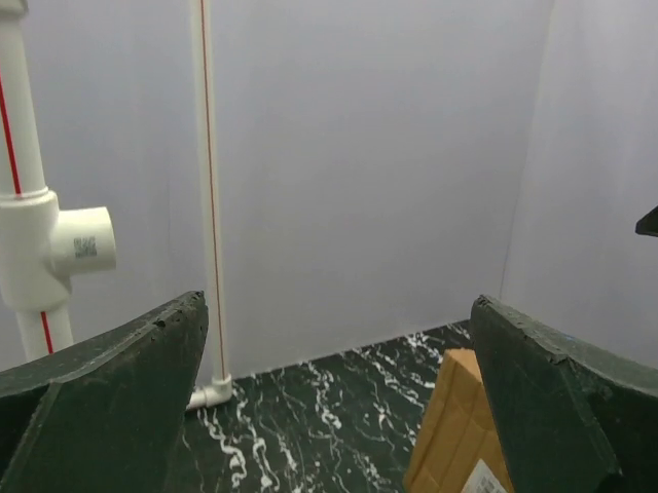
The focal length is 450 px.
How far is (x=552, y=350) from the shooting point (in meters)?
0.09

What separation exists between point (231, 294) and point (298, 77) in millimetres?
393

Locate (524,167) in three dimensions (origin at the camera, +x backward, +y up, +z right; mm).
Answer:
(-1033, 186, 464)

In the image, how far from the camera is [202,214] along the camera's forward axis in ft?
2.41

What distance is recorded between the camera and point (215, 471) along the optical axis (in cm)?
64.6

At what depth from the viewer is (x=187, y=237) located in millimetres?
737

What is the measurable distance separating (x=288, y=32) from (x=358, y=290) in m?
0.50

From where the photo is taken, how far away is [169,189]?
70.2 cm

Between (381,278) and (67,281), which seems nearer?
(67,281)

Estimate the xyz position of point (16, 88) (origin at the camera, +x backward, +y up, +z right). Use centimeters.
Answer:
(-21.9, 7.7, -15.1)

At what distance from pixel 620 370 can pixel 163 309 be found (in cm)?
11.0

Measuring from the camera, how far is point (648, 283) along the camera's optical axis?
79.6cm

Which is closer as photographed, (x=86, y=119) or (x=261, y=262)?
(x=86, y=119)

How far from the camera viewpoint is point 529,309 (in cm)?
104.9

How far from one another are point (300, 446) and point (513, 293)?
2.215 feet

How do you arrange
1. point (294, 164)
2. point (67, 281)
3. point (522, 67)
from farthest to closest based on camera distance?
point (522, 67) → point (294, 164) → point (67, 281)

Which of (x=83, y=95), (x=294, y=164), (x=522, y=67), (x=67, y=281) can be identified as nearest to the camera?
(x=67, y=281)

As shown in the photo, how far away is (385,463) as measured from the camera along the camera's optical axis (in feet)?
2.19

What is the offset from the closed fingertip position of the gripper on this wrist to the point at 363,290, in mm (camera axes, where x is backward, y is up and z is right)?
(-791, -74, 71)

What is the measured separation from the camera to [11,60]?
0.21 meters

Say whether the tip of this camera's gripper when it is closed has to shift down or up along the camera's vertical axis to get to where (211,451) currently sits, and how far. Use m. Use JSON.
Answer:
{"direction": "down", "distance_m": 0.296}

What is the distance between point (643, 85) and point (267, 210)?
710 millimetres

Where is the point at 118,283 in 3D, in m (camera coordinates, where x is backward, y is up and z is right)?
(-0.713, -0.060, -0.333)

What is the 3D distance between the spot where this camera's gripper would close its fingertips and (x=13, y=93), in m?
0.19

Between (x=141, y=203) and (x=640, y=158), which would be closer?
(x=141, y=203)

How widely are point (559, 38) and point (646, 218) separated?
652 mm

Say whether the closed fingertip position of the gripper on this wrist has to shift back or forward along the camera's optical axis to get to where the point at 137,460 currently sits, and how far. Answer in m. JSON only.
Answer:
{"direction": "back", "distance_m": 0.048}
